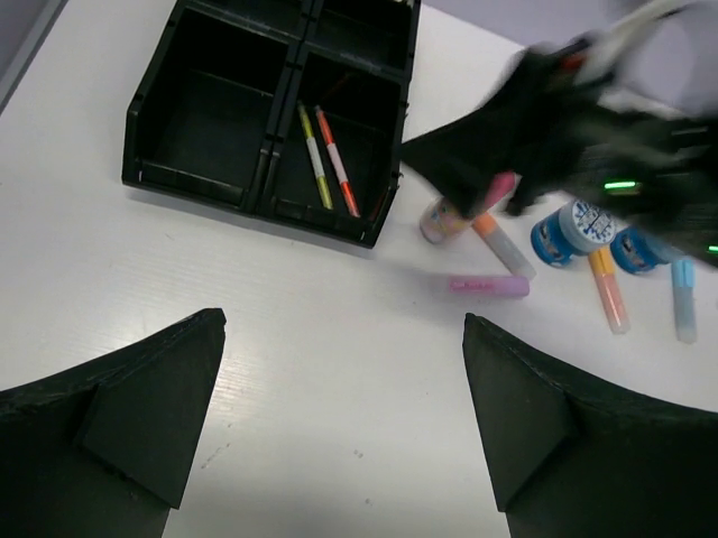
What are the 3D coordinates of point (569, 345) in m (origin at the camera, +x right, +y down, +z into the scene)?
(0.245, 0.085, 0.510)

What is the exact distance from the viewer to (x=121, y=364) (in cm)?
9.4

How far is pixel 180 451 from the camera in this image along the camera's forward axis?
0.115 meters

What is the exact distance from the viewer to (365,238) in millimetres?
440

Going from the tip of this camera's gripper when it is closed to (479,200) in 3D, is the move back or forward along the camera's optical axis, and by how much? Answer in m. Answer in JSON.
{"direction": "forward", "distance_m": 0.129}

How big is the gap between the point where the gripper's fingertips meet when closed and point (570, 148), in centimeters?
17.6

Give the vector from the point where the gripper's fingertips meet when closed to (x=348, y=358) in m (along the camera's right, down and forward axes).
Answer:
(-0.004, 0.066, 0.277)

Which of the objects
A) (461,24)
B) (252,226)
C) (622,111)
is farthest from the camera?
(461,24)

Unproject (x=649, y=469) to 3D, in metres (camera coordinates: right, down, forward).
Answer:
(0.036, 0.025, 0.055)

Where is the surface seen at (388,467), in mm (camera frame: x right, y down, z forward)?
(27, 179, 404)

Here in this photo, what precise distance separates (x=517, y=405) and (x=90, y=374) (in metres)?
0.091

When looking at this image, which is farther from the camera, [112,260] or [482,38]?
[482,38]

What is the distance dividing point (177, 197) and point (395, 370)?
0.871 ft

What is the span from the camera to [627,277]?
0.574m

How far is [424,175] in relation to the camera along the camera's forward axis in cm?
30.3

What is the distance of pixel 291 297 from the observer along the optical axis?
1.410ft

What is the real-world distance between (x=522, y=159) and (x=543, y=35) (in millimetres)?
523

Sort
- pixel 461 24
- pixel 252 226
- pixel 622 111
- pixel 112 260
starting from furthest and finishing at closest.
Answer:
1. pixel 461 24
2. pixel 252 226
3. pixel 112 260
4. pixel 622 111

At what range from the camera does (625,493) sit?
61 mm

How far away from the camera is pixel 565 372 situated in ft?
0.304

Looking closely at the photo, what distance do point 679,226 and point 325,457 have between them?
31.8 cm

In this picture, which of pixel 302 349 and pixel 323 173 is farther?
pixel 323 173

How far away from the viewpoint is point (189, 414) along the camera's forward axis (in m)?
0.120

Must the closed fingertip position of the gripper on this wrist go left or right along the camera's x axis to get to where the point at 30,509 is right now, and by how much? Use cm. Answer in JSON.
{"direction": "left", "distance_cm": 4.4}

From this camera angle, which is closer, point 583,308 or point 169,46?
point 169,46

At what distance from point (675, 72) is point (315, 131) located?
1.950 ft

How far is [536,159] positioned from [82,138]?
411 millimetres
